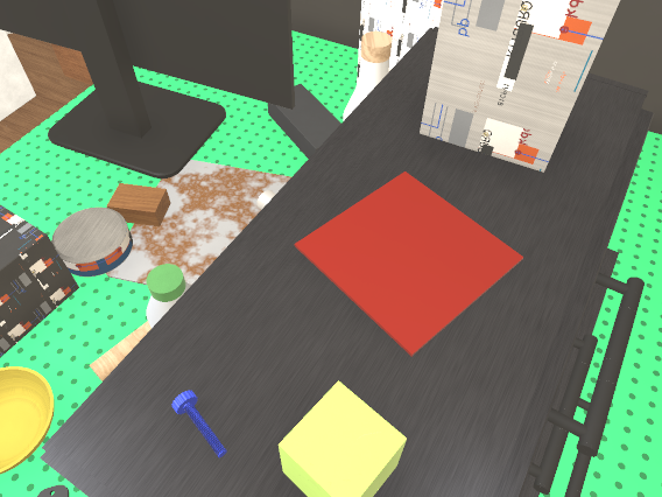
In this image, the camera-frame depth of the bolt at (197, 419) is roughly 10.3 inches.
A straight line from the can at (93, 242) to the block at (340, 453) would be 19.1 inches long.
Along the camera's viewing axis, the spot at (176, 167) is 28.6 inches out.
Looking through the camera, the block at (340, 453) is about 8.8 inches away.
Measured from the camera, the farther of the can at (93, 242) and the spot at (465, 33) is the can at (93, 242).
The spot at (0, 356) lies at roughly 22.1 inches from the camera.
